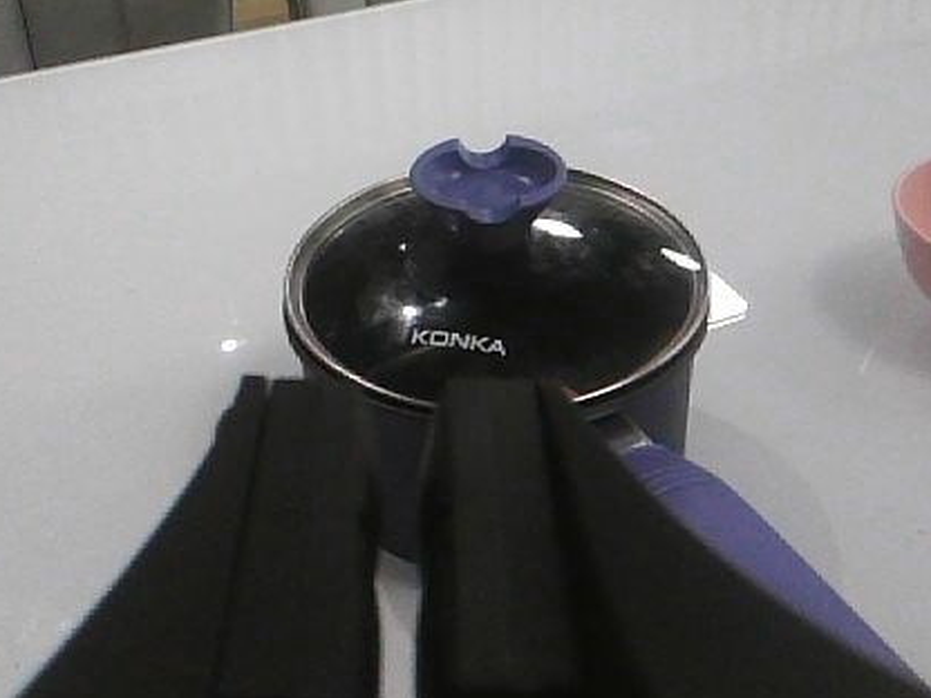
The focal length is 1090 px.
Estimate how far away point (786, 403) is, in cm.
50.2
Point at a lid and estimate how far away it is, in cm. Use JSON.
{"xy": [500, 262], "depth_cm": 43.1}
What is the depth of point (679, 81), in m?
0.829
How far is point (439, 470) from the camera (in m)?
0.103
